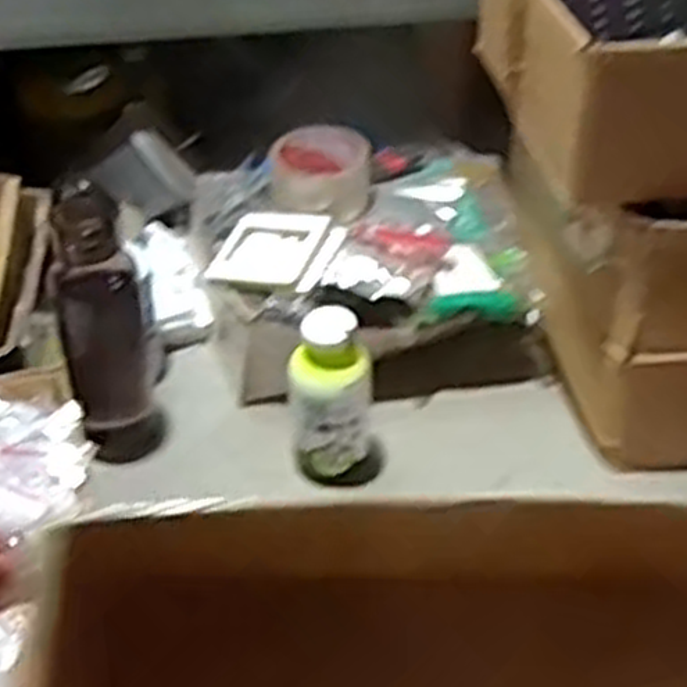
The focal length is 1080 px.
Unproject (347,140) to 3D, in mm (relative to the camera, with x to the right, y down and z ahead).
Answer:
(4, -180, 941)

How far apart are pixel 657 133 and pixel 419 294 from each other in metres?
0.243

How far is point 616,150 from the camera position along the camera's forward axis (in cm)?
69.9

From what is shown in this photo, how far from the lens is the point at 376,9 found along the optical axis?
0.895m

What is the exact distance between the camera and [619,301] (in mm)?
778

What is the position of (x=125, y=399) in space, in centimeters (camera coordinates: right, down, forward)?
(-17.0, 4.1, 85.5)

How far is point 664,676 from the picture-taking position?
401mm

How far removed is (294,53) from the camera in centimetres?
109.7

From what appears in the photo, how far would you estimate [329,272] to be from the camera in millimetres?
868

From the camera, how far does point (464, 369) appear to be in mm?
931

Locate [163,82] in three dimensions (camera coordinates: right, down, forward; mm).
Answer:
(-190, -275, 1106)

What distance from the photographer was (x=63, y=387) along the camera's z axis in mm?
794

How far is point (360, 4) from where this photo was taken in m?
0.891
